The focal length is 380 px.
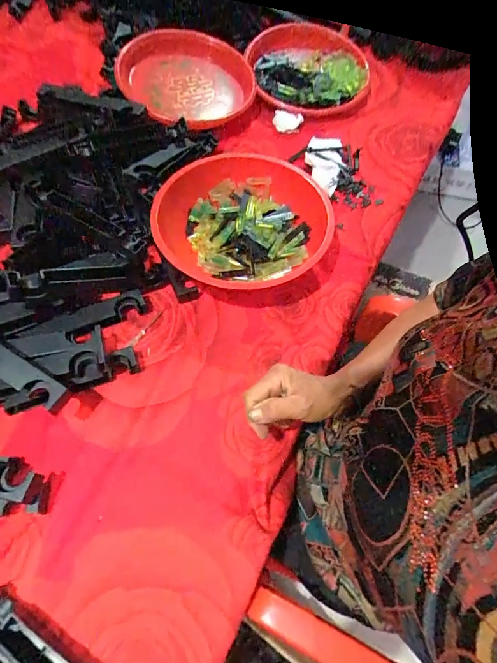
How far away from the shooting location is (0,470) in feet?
1.283

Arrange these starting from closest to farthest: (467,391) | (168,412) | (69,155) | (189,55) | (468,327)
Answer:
(467,391) → (468,327) → (168,412) → (69,155) → (189,55)

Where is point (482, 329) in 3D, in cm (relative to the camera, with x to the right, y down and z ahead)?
(16.6, -0.1, 26.9)

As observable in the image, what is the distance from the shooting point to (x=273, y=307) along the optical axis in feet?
1.796

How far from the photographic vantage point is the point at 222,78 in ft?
2.577

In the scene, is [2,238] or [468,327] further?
[2,238]

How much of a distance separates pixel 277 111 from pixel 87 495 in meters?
0.710

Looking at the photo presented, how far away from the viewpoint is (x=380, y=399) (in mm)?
345

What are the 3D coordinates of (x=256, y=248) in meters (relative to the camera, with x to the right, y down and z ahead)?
(0.012, -0.124, 0.572)

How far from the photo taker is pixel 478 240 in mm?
1294

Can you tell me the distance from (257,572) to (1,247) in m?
0.575

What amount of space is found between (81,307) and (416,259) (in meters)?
1.147

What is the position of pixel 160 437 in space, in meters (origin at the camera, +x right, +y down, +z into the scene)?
(-0.105, 0.128, 0.457)

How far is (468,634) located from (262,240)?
1.610ft

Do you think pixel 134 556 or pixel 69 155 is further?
pixel 69 155

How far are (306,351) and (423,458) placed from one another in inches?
10.49

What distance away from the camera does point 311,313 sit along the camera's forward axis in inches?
21.56

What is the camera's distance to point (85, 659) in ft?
1.151

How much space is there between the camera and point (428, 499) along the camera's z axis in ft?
0.806

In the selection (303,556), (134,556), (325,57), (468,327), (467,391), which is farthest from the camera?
(325,57)

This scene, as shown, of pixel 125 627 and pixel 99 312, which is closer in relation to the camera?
pixel 125 627

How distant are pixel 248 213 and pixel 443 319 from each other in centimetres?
35.7

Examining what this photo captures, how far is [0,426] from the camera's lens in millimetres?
453
